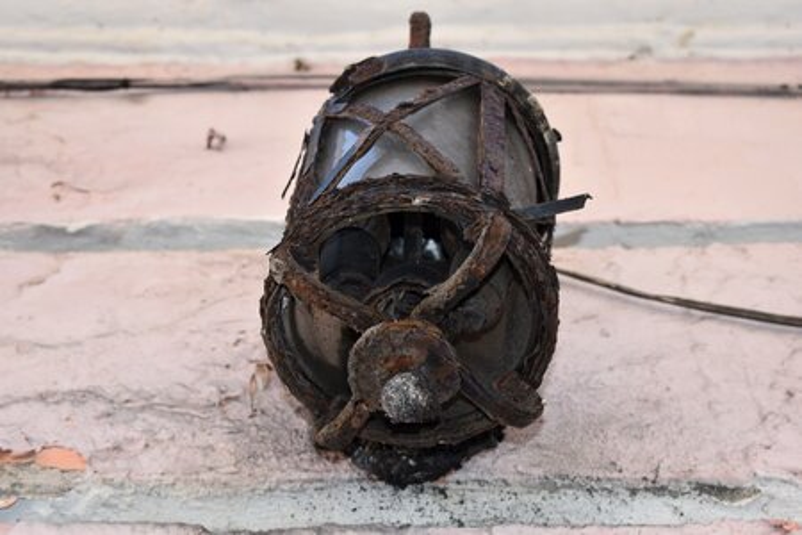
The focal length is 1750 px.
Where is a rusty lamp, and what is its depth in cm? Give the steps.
Position in the image: (417, 263)
Edge pixels: (396, 484), (428, 20)
Span in the image = √((428 − 396)² + (484 − 20)²) = 465 px
True span ≈ 21.3 cm
Depth = focal length × true span ÷ span in the image = 1750 × 21.3 ÷ 465 = 80.2 cm
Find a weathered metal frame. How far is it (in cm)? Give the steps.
Position in the image: (432, 198)
Edge pixels: (389, 441), (457, 52)
Span in the image = √((457 − 389)² + (441 − 52)²) = 395 px
True span ≈ 17.3 cm
Depth = focal length × true span ÷ span in the image = 1750 × 17.3 ÷ 395 = 76.6 cm
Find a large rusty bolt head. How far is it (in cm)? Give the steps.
Position in the image: (403, 370)
Edge pixels: (351, 352), (458, 389)
Span in the image = √((458 − 351)² + (389 − 352)²) = 113 px
True span ≈ 4.8 cm
Depth = focal length × true span ÷ span in the image = 1750 × 4.8 ÷ 113 = 74.3 cm
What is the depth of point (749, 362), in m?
0.931
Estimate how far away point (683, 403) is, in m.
0.905
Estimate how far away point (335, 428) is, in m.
0.782
